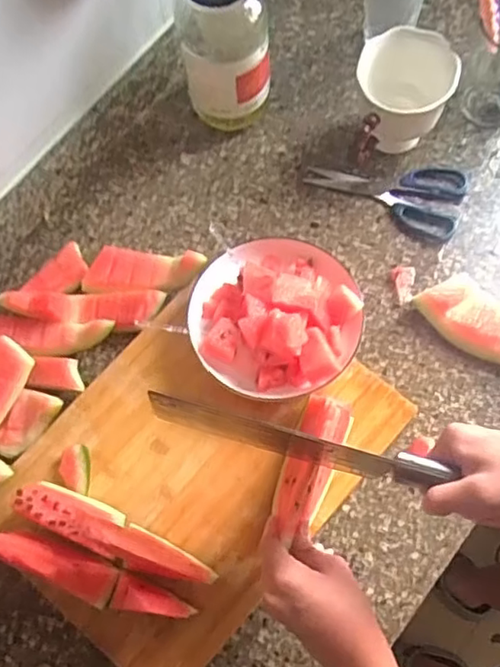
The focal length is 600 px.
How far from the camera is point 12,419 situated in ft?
1.990

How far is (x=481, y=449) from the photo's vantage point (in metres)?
0.405

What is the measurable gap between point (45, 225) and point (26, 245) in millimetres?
32

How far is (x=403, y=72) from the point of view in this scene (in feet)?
2.394

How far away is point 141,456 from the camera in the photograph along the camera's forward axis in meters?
0.587

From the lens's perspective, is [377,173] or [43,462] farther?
[377,173]

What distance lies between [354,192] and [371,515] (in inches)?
14.66

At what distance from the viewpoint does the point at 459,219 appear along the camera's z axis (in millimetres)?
710

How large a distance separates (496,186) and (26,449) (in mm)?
600

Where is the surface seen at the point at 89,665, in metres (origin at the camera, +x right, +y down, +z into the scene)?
(-0.153, 0.316, 0.525)

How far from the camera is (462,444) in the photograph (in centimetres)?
41.4

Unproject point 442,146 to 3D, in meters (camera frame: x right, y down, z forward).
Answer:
(0.228, -0.210, 0.758)

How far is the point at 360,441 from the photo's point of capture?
57.7 cm

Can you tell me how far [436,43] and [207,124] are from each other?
0.859 ft

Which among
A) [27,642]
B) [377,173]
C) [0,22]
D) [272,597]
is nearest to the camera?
[272,597]

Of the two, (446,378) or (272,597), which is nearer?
(272,597)

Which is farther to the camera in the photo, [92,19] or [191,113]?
[191,113]

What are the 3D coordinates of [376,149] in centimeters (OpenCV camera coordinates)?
(14.8, -20.4, 75.1)

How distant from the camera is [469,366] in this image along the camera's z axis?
635 millimetres

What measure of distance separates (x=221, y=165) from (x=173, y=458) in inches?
14.05

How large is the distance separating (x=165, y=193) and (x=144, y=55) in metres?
0.145

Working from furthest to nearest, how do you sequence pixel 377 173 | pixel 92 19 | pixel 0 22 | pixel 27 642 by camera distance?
pixel 377 173, pixel 92 19, pixel 0 22, pixel 27 642

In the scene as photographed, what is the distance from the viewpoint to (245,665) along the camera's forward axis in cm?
51.9
